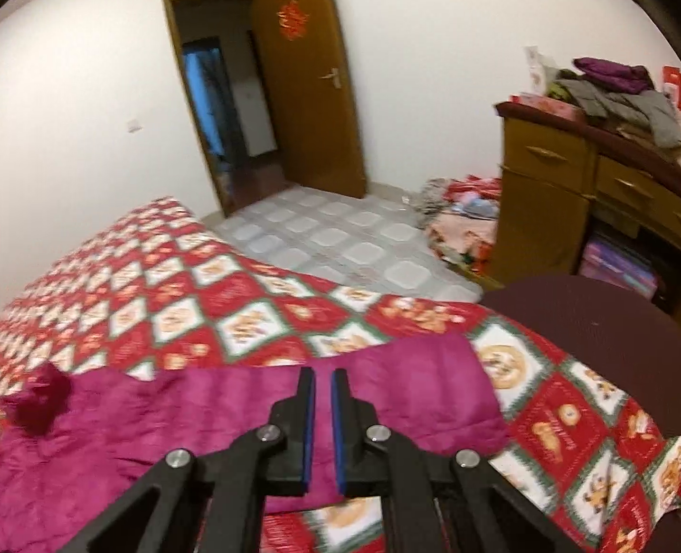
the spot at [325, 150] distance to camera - 211 centimetres
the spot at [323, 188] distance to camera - 240 centimetres
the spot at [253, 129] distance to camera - 337 centimetres
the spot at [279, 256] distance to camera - 169 centimetres
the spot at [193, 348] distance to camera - 35 centimetres
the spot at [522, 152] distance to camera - 69 centimetres
